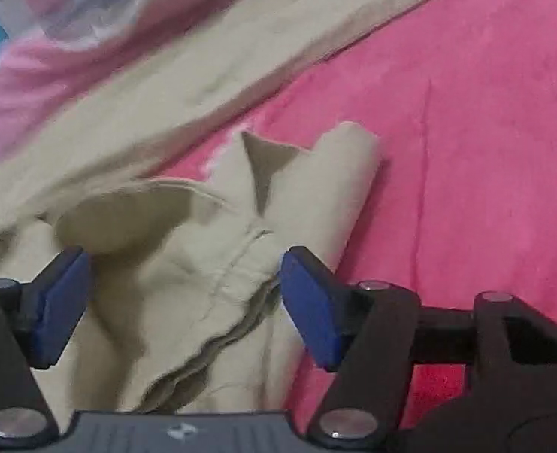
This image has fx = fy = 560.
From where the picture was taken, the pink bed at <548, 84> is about 210 mm away.
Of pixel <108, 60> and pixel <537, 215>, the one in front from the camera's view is pixel <537, 215>.
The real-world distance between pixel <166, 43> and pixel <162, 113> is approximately 158 mm.
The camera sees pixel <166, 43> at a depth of 576 mm.
